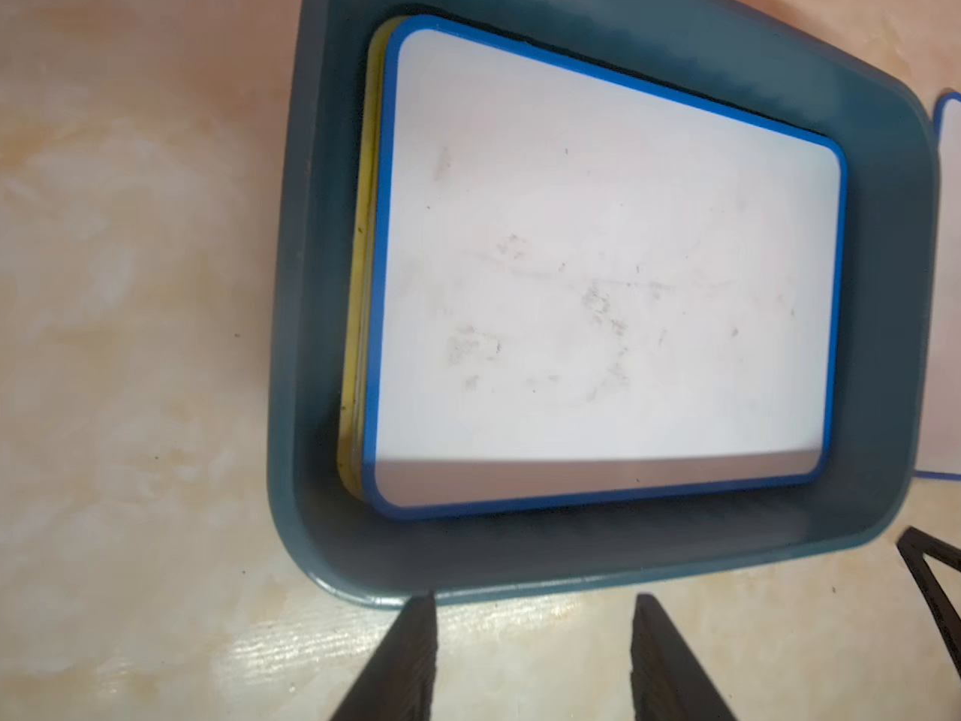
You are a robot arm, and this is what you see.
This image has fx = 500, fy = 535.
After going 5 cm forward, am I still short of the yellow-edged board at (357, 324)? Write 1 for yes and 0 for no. 1
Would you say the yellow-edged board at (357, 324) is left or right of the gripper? Left, no doubt.
